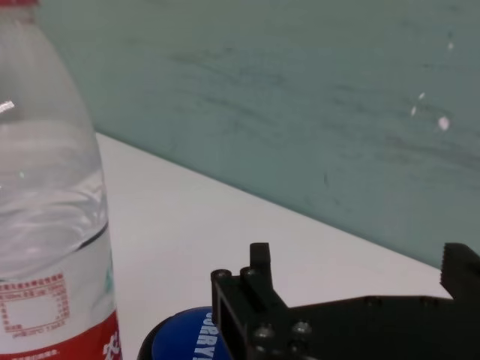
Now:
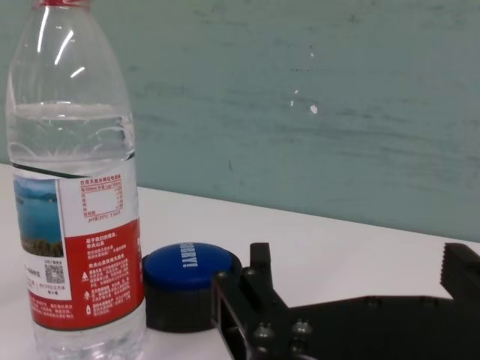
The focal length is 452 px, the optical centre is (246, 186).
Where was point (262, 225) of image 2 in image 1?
[351, 267]
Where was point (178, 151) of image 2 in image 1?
[269, 151]
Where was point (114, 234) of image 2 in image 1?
[55, 351]
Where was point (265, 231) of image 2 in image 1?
[350, 278]
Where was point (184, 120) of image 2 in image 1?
[278, 116]
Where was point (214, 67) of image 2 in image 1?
[317, 54]
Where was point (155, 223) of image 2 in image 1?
[224, 242]
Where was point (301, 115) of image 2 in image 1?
[425, 129]
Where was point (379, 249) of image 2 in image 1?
out of view
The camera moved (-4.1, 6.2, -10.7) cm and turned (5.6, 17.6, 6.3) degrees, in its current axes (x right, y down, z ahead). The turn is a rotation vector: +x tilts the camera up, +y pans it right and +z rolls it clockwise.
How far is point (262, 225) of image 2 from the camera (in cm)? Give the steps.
In image 1: (351, 267)
Lens distortion: small
Corrected for the turn = (351, 267) rotated by (-5.6, -17.6, -6.3) degrees = (222, 307)
Parallax in y = 307 − 225 = 82 px
Pixels from centre = 307 − 186 = 121 px
Depth = (focal length × move down − pixels from centre × move ahead) / parallax = (452 × 6.2 − 121 × (-10.7)) / 82 = (2802.4 − (-1294.7)) / 82 = 4097.1 / 82 = 50.0 cm
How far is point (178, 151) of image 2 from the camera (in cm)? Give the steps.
In image 1: (269, 151)
Lens distortion: small
Corrected for the turn = (269, 151) rotated by (-5.6, -17.6, -6.3) degrees = (126, 201)
Parallax in x = 126 − 178 = -52 px
Pixels from centre = 126 − 246 = -120 px
Depth = (focal length × move right − pixels from centre × move ahead) / parallax = (452 × (-4.1) − (-120) × (-10.7)) / (-52) = (-1853.2 − 1284) / (-52) = -3137.2 / (-52) = 60.3 cm
